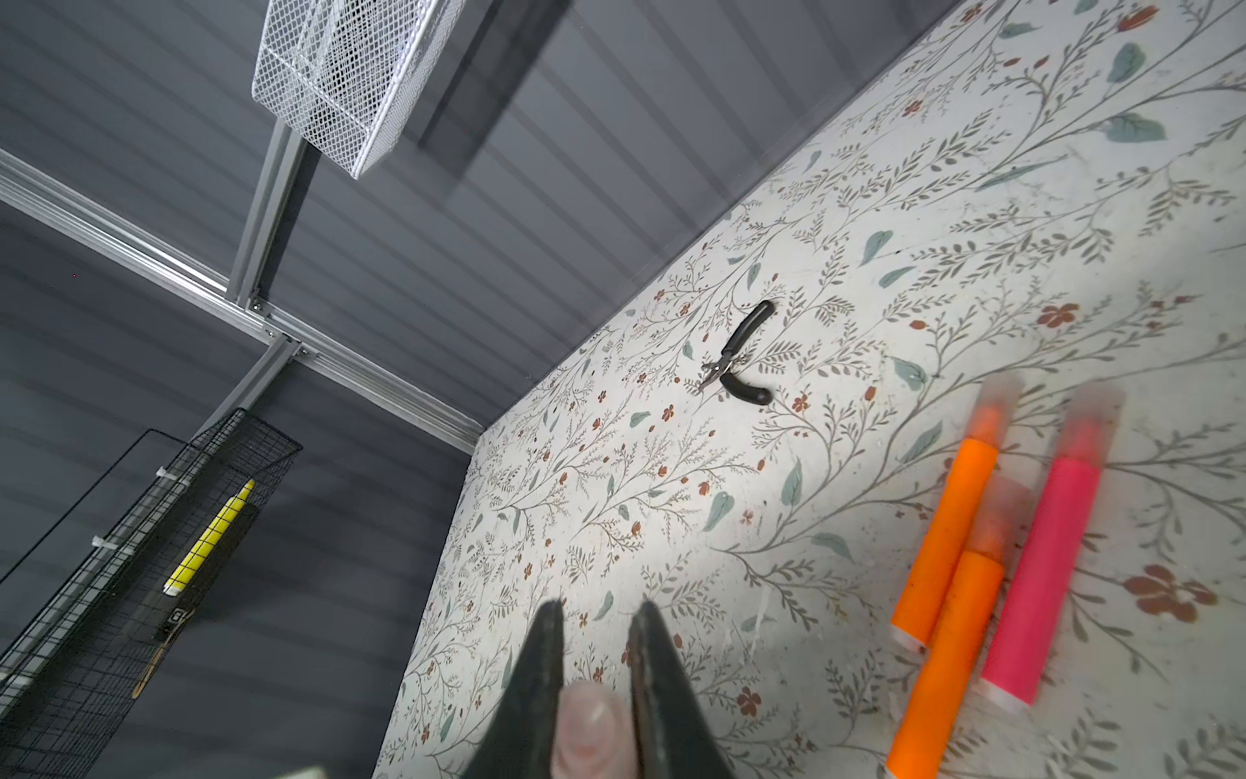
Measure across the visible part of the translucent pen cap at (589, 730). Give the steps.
Actual size ≈ 1.1 cm
Edge pixels: (555, 730), (633, 730)
Size in the image = 633 − 555 = 78 px
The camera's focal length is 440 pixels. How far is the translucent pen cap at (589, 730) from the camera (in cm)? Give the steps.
Depth = focal length × actual size ÷ size in the image = 440 × 1.1 ÷ 78 = 6.2 cm
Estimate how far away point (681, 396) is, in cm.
43.5
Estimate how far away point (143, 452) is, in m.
0.578
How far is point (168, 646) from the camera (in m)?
0.422
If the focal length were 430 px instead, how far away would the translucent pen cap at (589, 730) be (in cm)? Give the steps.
Depth = focal length × actual size ÷ size in the image = 430 × 1.1 ÷ 78 = 6.1 cm
